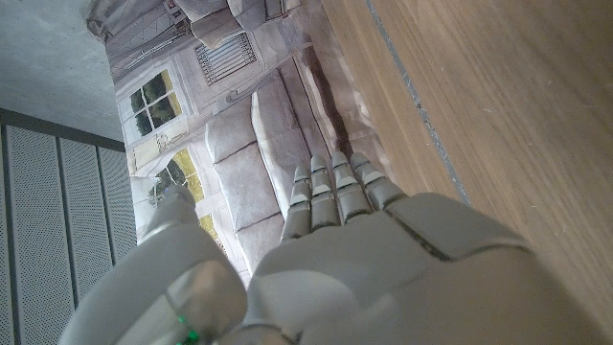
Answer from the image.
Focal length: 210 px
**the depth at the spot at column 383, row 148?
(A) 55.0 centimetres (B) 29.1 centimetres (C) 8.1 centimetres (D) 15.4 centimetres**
A

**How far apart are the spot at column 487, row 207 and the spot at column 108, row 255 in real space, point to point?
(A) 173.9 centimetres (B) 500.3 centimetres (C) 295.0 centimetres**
A

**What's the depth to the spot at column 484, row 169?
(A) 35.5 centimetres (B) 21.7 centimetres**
B

